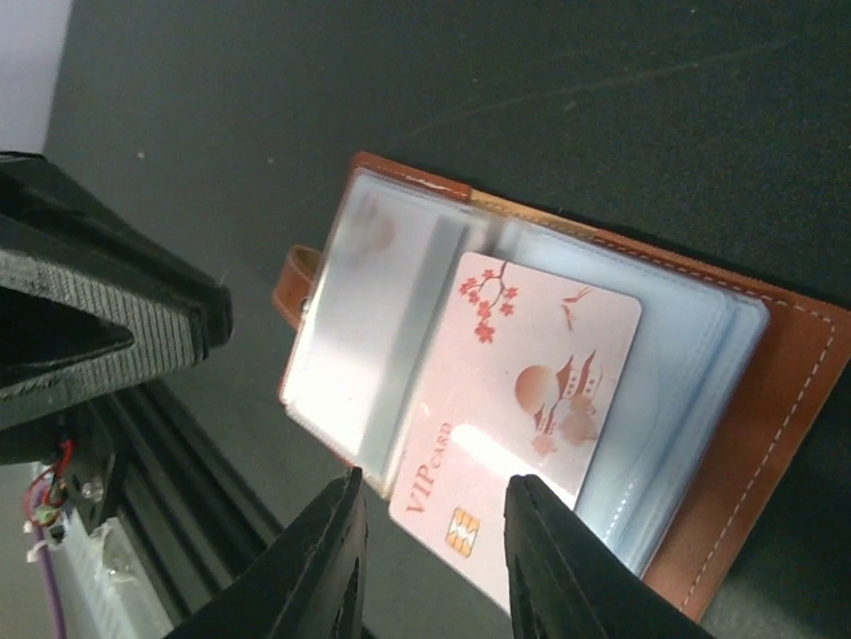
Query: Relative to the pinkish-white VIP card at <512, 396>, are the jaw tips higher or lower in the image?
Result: The jaw tips are lower in the image.
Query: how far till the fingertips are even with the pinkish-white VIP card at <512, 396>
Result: Close to 0.044m.
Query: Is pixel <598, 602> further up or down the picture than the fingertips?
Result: Pixel <598, 602> is further down in the picture.
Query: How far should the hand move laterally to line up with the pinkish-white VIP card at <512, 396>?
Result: Maybe 0.021m to the right.
